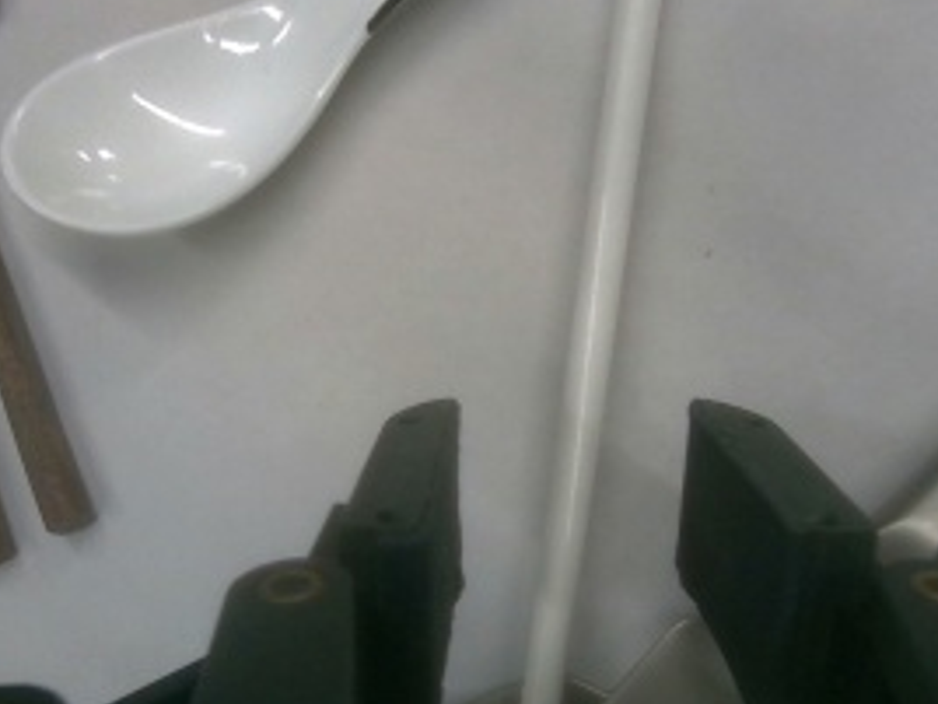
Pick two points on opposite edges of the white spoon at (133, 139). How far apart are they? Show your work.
Physical size ≈ 6.2 cm
Edges: (7, 182), (349, 68)
Apparent size = √((349 − 7)² + (182 − 68)²) = 360 px
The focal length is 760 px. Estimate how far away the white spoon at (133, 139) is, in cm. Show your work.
Depth = focal length × physical size / apparent size = 760 × 6.2 / 360 = 13.1 cm
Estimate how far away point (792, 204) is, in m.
0.135
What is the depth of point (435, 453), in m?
0.086
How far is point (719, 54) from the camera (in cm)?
14.2
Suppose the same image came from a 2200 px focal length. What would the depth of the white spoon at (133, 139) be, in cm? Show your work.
Depth = focal length × physical size / apparent size = 2200 × 6.2 / 360 = 37.9 cm
